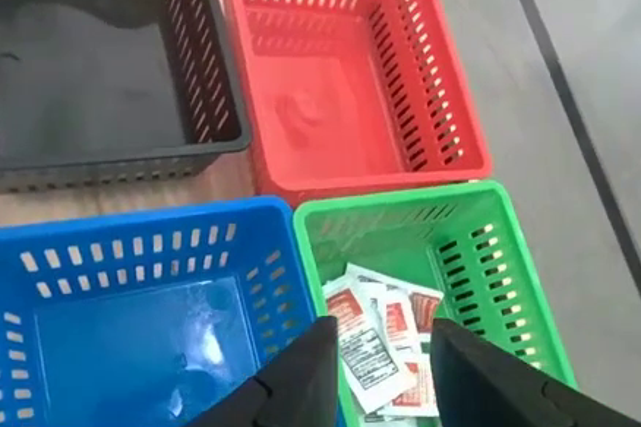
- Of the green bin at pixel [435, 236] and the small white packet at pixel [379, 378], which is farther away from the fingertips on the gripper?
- The green bin.
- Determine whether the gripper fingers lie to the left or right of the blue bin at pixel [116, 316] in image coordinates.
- Right.
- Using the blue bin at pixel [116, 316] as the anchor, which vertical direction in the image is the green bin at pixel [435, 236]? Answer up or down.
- Up.
